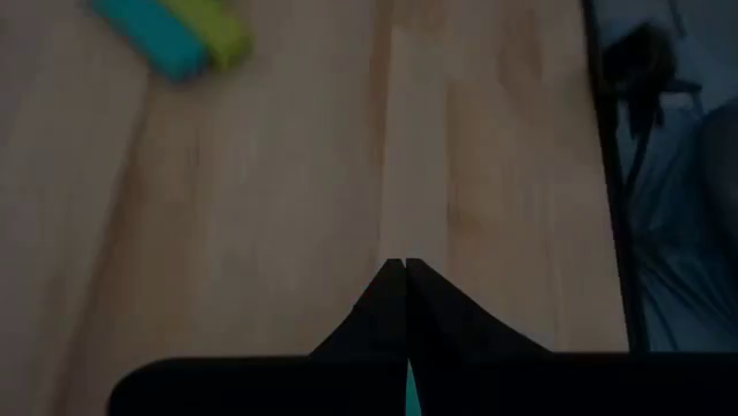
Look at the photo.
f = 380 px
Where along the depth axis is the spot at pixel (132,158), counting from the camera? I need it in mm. 187
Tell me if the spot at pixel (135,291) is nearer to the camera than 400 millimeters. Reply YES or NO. YES
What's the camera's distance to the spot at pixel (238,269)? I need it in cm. 18.9
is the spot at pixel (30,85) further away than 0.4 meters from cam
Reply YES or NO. NO
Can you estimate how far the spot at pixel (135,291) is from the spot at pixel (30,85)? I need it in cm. 11.4
